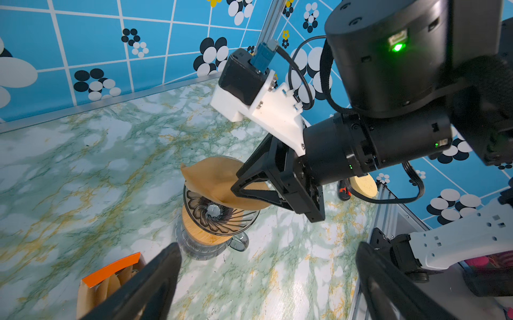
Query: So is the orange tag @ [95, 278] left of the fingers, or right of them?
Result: That's left.
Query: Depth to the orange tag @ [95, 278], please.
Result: The orange tag @ [95, 278] sits about 0.197 m away.
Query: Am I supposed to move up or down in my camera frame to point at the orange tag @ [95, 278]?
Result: Down from the camera's view.
